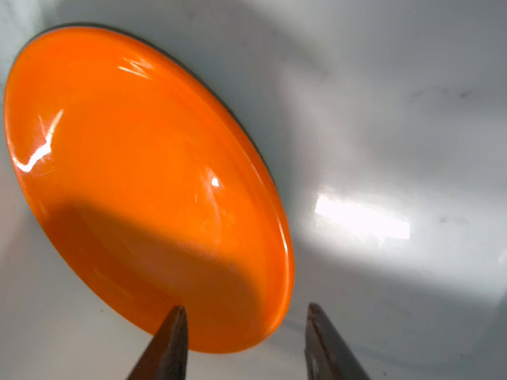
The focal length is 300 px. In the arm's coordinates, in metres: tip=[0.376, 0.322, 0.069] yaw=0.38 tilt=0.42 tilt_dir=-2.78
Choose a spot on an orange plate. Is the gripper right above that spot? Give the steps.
Orange plate: pixel (148, 188)
Spot straight below the gripper: (264, 263)
Gap right in the picture ≈ -0.057 m
Gap up in the picture ≈ 0.014 m
Picture right, in the arm's axes = (cos(yaw), sin(yaw)) = (cos(0.38), sin(0.38)) = (0.929, 0.371)
Picture up, in the arm's axes = (-sin(yaw), cos(yaw)) = (-0.371, 0.929)
Move = gap right · picture right + gap up · picture up = -0.057 · (0.929, 0.371) + 0.014 · (-0.371, 0.929) = (-0.058, -0.008) m
New position = tip + move = (0.376, 0.322) + (-0.058, -0.008) = (0.318, 0.314) m
Distance to move = √((-0.058)² + (-0.008)²) = 0.059 m
Lined up (within 0.02 m)? 0.059 ≥ 0.02, so no
